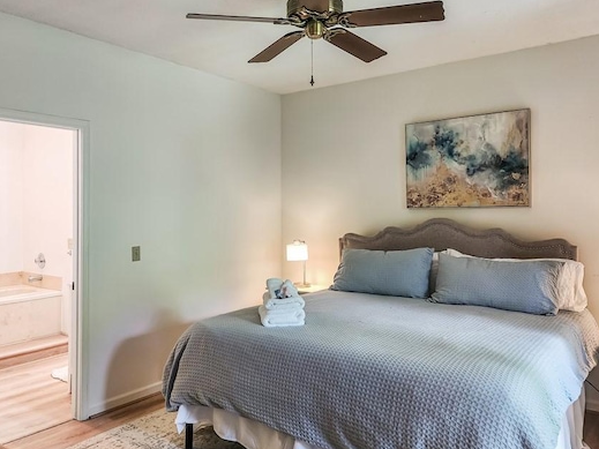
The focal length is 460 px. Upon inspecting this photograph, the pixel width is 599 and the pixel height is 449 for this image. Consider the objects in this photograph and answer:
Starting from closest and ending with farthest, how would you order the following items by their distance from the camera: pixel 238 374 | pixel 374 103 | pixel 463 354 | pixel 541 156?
pixel 463 354
pixel 238 374
pixel 541 156
pixel 374 103

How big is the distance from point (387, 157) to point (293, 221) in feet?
4.06

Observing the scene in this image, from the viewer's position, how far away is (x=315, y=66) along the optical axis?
3.84m

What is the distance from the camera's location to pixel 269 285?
274 centimetres

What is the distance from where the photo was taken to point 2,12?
2.77 metres

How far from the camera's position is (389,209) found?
4.19 metres

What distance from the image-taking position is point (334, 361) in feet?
6.95

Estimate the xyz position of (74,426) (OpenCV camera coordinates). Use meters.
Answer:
(-1.50, 1.34, 3.15)

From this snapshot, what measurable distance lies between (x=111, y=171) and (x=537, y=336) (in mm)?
2944

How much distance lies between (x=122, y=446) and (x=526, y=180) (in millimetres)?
3296

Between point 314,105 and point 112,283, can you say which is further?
point 314,105

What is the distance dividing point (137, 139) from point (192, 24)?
1.03 metres

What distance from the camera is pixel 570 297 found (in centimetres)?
293

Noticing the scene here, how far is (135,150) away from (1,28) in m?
1.12

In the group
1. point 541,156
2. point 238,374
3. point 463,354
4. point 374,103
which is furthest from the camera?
point 374,103

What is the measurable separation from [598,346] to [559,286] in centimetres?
43

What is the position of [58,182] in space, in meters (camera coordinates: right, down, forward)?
(-2.68, -0.47, 5.15)

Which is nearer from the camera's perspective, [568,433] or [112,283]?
[568,433]

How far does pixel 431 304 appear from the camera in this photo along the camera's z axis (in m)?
3.16

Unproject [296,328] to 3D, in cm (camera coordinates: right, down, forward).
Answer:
(-2, 56, 252)

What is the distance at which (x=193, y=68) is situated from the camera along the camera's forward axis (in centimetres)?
390

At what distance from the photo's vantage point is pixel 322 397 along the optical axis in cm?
208

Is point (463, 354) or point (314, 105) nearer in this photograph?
point (463, 354)
